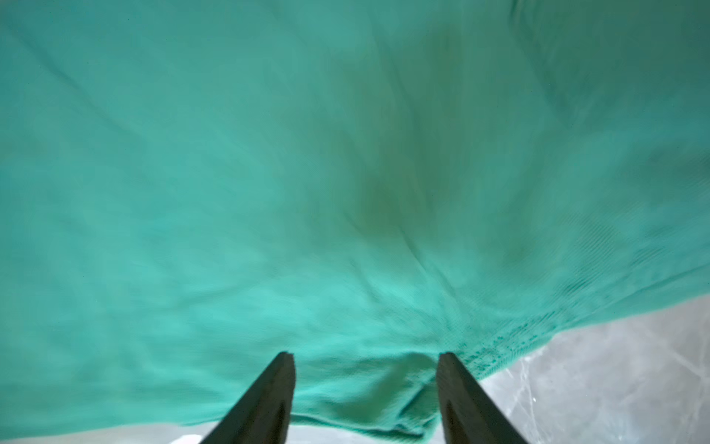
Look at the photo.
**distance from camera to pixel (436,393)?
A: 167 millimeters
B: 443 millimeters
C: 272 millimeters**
A

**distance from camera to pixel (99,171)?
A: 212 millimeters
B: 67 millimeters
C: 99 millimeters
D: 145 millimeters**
D

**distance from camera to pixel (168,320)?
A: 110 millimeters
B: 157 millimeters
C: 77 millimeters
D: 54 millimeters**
B

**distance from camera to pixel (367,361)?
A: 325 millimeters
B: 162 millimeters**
B

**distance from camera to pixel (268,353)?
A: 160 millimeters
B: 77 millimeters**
A

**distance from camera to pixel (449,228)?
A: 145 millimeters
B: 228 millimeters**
A

